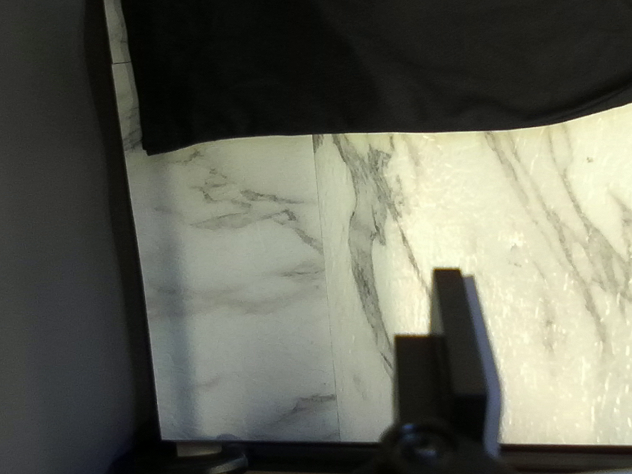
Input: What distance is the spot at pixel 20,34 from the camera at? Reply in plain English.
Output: Depth: 0.562 meters.
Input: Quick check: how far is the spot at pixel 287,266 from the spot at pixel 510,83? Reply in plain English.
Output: About 0.212 meters.
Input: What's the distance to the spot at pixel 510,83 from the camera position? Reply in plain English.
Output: I'd estimate 0.533 meters.
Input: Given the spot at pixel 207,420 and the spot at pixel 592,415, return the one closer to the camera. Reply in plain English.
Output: I'd say the spot at pixel 592,415.
